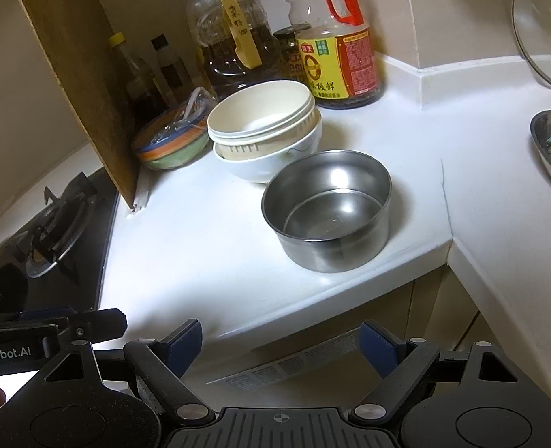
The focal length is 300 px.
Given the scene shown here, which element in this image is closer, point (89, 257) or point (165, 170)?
point (89, 257)

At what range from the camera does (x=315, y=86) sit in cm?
42.7

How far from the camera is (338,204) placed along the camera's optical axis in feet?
0.988

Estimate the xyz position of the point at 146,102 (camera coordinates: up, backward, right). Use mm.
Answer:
(241, -523, -251)

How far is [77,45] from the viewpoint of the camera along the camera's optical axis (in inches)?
12.77

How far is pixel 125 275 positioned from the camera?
337 millimetres

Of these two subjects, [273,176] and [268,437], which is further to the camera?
[273,176]

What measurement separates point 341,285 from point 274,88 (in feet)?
0.793

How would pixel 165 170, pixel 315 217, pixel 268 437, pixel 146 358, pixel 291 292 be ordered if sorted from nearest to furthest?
pixel 268 437 → pixel 146 358 → pixel 291 292 → pixel 315 217 → pixel 165 170

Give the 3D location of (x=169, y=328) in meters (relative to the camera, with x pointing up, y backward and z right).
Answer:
(-0.097, -0.263, -0.102)

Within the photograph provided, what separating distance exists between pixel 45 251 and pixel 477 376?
54.2cm

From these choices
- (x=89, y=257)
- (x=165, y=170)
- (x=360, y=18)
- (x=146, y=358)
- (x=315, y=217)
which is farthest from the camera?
(x=165, y=170)

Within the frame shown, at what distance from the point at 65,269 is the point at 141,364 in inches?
16.87

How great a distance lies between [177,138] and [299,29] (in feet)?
0.774

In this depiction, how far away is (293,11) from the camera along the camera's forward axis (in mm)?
354

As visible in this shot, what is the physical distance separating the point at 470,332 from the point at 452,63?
37.4cm

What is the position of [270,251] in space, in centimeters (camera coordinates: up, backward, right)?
(-2.6, -28.9, -0.4)

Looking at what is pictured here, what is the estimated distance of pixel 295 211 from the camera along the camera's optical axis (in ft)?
1.019

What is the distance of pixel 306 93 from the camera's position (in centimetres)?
30.6

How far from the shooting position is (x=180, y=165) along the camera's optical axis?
46.0 centimetres

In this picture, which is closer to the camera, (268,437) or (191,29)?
(268,437)

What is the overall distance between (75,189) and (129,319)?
0.326 m

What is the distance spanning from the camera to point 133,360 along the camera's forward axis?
0.076m
